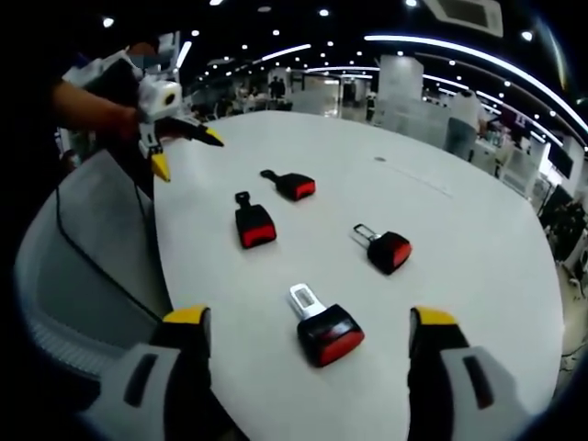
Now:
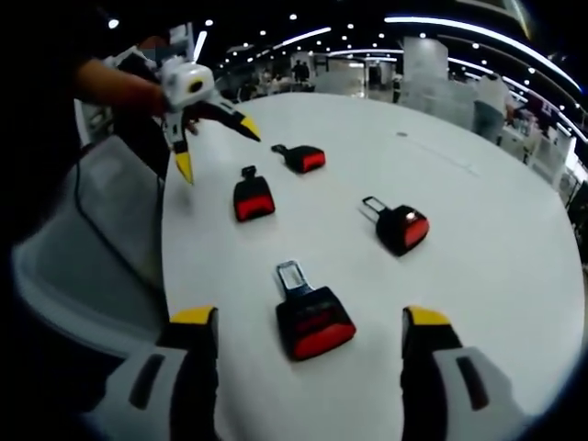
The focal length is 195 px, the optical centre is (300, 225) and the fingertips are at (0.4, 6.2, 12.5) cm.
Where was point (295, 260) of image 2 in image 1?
[304, 283]
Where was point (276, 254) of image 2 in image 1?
[283, 277]
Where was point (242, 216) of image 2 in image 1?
[247, 244]
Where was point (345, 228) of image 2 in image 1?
[341, 253]
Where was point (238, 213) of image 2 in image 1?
[243, 241]
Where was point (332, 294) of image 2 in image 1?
[342, 309]
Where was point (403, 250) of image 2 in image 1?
[391, 269]
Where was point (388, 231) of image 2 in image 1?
[378, 254]
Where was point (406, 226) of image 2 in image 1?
[394, 250]
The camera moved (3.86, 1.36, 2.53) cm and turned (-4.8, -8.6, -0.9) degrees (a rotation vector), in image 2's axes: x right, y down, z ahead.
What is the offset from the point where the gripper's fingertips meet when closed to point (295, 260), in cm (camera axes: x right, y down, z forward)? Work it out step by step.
Match in image 1: (304, 283)
Lens distortion: small
Without the rotation = (304, 283) rotated by (4.8, 8.6, 0.9) degrees = (332, 267)
Shift in x = 332 − 295 = 37 px
Pixels from centre = 332 − 300 = 32 px
Depth = (focal length × move right − pixels from centre × move ahead) ÷ shift = (195 × 3.86 − 32 × 2.53) ÷ 37 = (752.7 − 80.96) ÷ 37 = 671.74 ÷ 37 = 18.2 cm
Right of the camera = (x − centre x) × depth ÷ focal length = (295 − 300) × 18.2 ÷ 195 = -0.5 cm
Down from the camera = (y − centre y) × depth ÷ focal length = (260 − 225) × 18.2 ÷ 195 = 3.3 cm
Offset = (right, down, depth) − fingertips = (-0.5, 3.3, 18.2) − (0.4, 6.2, 12.5) = (-0.9, -2.9, 5.7) cm
Between the fingers? no
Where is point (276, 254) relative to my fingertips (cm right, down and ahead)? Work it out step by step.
Match in image 1: (283, 277)
Lens distortion: small
Without the rotation = (283, 277) rotated by (4.8, 8.6, 0.9) degrees = (312, 260)
Shift in x = 312 − 276 = 36 px
Pixels from centre = 312 − 300 = 12 px
Depth = (focal length × move right − pixels from centre × move ahead) ÷ shift = (195 × 3.86 − 12 × 2.53) ÷ 36 = (752.7 − 30.36) ÷ 36 = 722.34 ÷ 36 = 20.1 cm
Right of the camera ≈ -2.6 cm
Down from the camera ≈ 2.9 cm
Offset = (right, down, depth) − fingertips = (-2.6, 2.9, 20.1) − (0.4, 6.2, 12.5) = (-3.0, -3.3, 7.6) cm
Between the fingers? no
